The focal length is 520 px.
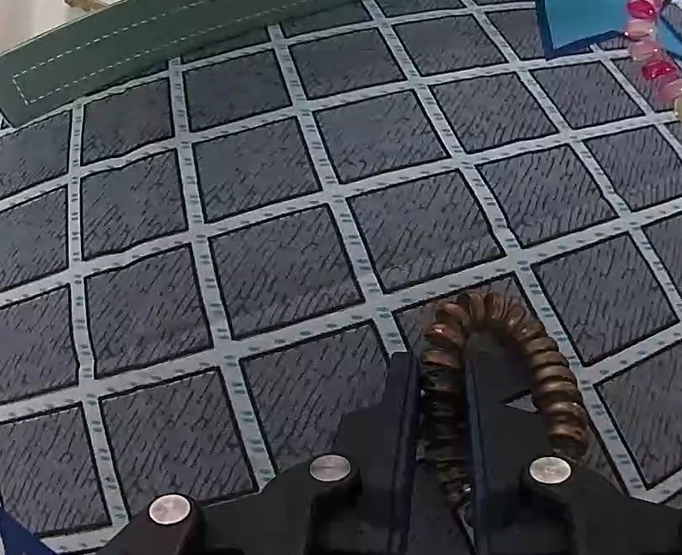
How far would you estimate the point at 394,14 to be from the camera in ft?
0.657

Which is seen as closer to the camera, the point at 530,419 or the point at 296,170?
the point at 530,419

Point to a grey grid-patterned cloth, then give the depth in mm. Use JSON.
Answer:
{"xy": [285, 180], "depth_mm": 163}

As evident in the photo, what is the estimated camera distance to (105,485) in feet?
0.403

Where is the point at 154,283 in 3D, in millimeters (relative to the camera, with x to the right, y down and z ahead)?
(-56, 2, 148)

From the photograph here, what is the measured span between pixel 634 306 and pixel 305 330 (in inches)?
3.82

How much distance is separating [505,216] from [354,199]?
4.7cm

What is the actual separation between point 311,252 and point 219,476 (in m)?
0.067

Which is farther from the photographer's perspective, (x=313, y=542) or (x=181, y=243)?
(x=181, y=243)

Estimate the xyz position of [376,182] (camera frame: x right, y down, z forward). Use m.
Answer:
(0.011, -0.029, 0.161)

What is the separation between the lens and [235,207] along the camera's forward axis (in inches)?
6.28

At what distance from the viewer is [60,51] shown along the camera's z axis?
16.3 cm

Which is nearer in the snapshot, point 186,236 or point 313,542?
point 313,542

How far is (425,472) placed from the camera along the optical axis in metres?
0.122

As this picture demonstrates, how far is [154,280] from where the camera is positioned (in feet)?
0.487

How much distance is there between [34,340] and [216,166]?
0.082 m

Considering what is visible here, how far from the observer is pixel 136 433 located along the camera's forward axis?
129mm

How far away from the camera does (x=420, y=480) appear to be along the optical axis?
0.122 m
